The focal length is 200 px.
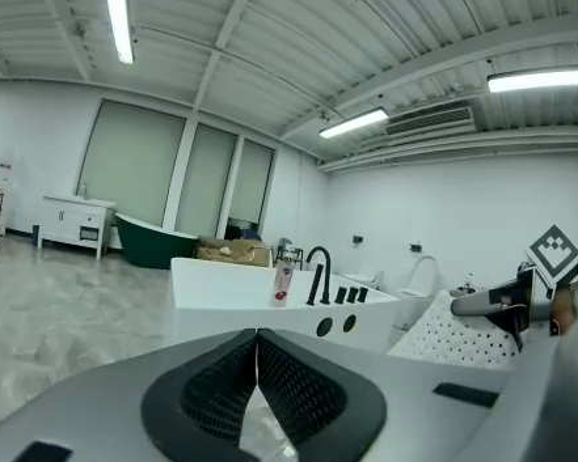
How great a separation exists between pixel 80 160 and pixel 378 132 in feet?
16.644

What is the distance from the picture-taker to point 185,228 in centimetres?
323.8

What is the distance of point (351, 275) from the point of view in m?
3.322

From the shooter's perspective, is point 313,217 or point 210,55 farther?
point 313,217

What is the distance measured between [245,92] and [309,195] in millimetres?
2590

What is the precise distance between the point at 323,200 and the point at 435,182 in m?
2.479

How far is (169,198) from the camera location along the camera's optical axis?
2903mm

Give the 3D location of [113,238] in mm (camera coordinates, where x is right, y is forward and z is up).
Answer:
(-2809, 2433, -132)

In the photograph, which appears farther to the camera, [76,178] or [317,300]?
[76,178]

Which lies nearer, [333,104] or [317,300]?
[317,300]

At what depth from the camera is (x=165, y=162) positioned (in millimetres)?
2910

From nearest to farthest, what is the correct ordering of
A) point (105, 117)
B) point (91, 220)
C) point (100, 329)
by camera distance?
point (100, 329), point (91, 220), point (105, 117)

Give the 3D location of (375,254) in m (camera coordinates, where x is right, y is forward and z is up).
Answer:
(1.602, 3.587, -0.430)

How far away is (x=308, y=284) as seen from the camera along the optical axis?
51.60 inches

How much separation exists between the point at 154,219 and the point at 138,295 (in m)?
1.819

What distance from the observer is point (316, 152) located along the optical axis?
13.953 ft

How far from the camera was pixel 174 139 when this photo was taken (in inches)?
116.03

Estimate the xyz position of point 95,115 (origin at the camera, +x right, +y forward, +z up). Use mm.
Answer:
(-3112, 2028, 1966)

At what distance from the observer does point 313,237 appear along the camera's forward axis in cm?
473.3

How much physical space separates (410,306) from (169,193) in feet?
12.889

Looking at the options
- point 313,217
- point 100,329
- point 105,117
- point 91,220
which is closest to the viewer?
point 100,329

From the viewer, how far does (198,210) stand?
3344mm

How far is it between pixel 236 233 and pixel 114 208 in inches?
89.12
